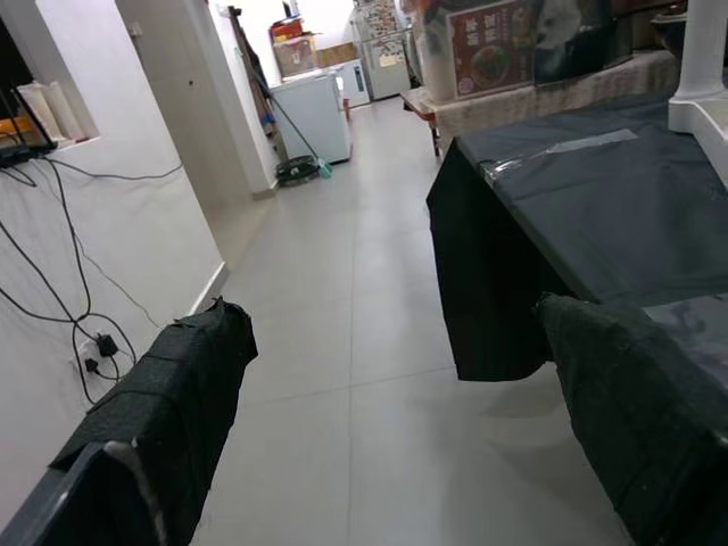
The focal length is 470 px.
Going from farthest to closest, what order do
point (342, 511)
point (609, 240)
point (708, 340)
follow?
1. point (342, 511)
2. point (609, 240)
3. point (708, 340)

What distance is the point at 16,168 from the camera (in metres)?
1.16

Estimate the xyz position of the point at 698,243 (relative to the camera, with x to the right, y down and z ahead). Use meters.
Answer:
(0.231, -0.020, 0.323)

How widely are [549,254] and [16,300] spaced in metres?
1.20

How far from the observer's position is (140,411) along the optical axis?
0.06 m

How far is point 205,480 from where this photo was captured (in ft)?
0.26

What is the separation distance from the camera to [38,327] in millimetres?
1119

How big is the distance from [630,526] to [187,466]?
0.231 feet

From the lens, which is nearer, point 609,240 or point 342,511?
point 609,240

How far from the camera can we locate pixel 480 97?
1100mm

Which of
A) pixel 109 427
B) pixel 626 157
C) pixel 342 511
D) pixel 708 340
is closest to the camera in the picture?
pixel 109 427

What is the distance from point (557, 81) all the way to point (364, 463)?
983 mm

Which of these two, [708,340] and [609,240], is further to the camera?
[609,240]

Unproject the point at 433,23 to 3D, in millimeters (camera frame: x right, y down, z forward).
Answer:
(149, -570, 1057)

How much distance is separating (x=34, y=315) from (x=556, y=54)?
136.9 cm

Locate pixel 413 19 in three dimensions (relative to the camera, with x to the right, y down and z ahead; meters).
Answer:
(0.109, -0.613, 1.122)

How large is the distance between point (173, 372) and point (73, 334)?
1.38 metres

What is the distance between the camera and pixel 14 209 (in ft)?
3.70

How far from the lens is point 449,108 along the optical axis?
1.08 m

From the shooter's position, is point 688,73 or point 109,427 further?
point 688,73

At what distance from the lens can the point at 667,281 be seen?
29.3 cm

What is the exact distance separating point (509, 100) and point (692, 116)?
0.61 metres

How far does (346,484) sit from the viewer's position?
3.369ft
